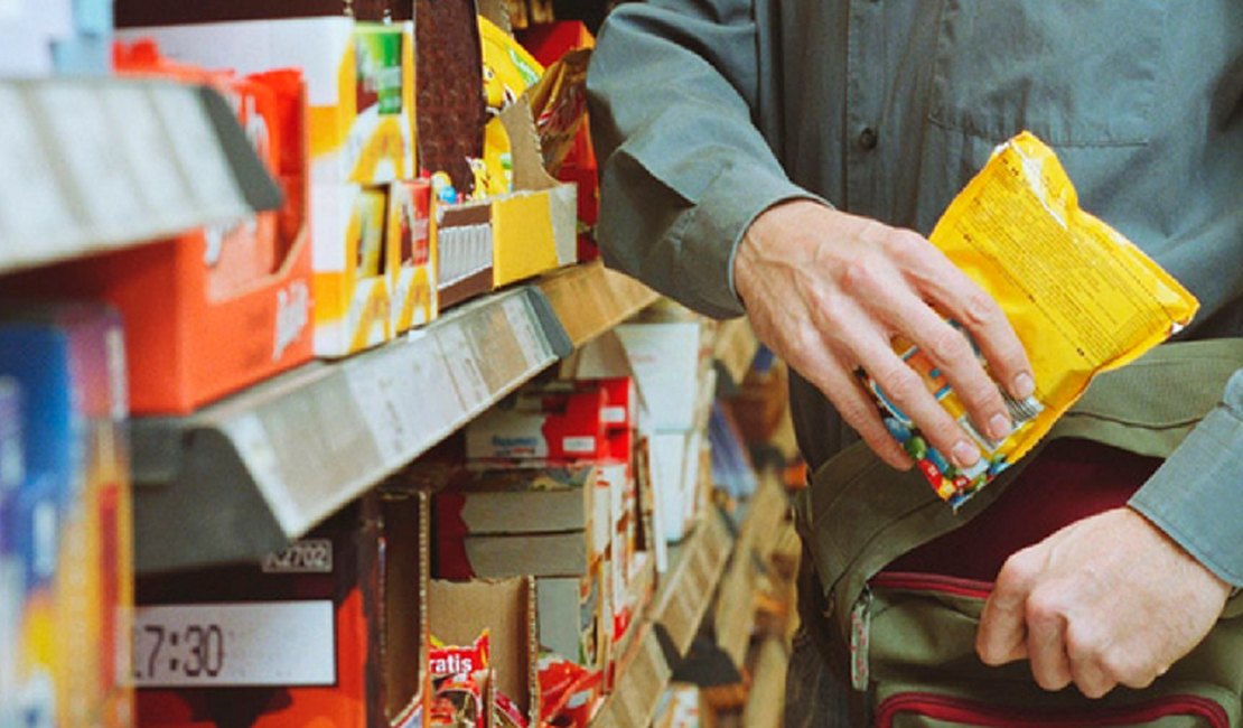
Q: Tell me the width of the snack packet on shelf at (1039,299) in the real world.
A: I'd put it at 128mm.
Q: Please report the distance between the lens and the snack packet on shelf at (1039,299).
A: Somewhere near 1217mm.
